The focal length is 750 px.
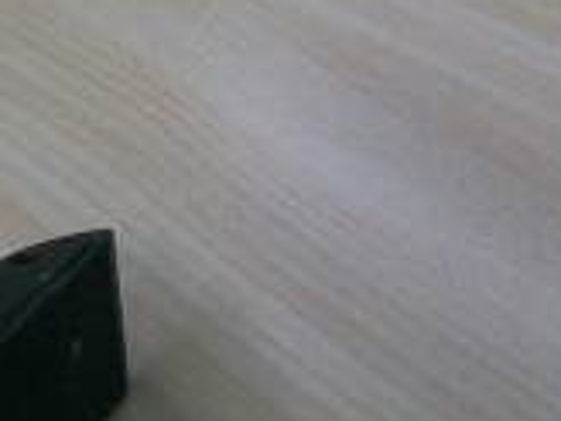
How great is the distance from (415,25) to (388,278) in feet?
0.152

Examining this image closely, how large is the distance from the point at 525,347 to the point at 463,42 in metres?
0.053

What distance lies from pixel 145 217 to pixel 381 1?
54 millimetres

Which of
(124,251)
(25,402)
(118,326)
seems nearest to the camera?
(25,402)

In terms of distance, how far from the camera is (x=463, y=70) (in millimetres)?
119

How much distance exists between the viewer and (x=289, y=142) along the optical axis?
11.7 centimetres

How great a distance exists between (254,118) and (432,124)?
0.093 ft

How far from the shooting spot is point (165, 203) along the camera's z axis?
11.5cm

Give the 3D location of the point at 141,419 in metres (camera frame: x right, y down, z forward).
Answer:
(-0.018, 0.027, 0.101)

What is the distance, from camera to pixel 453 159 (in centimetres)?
11.2

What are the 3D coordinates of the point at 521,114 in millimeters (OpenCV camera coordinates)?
(38, -15, 114)

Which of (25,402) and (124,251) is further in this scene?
(124,251)

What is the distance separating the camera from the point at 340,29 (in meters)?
0.126

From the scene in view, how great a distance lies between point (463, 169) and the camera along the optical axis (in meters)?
0.111

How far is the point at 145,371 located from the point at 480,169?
5.6 centimetres

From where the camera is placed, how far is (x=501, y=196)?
0.108 meters

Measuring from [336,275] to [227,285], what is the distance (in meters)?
0.016

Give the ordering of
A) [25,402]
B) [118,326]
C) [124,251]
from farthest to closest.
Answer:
1. [124,251]
2. [118,326]
3. [25,402]

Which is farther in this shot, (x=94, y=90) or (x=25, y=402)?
(x=94, y=90)

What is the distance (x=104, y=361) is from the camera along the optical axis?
3.27 inches

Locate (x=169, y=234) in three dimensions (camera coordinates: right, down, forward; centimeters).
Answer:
(-1.6, 0.3, 11.3)

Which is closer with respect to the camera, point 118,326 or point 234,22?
point 118,326

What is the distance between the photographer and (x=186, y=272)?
11.0cm
